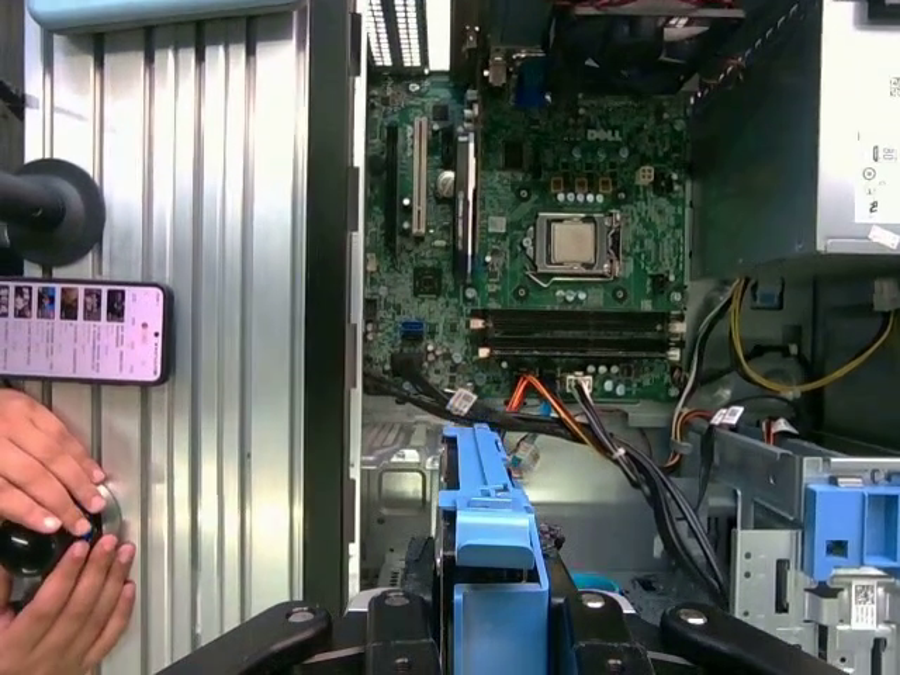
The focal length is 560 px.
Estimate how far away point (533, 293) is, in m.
0.423
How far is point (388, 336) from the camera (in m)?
0.420
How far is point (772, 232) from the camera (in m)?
0.323
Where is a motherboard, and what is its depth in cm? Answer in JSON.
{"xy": [526, 252], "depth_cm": 42.2}
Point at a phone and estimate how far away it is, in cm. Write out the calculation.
Pixel: (99, 331)
Edges: (83, 382), (87, 282)
Size in the image = sqrt((87 - 83)^2 + (382 - 282)^2) = 100 px
Physical size ≈ 7.7 cm
Distance from the camera = focal length * physical size / size in the image = 560 * 7.7 / 100 = 43.1 cm
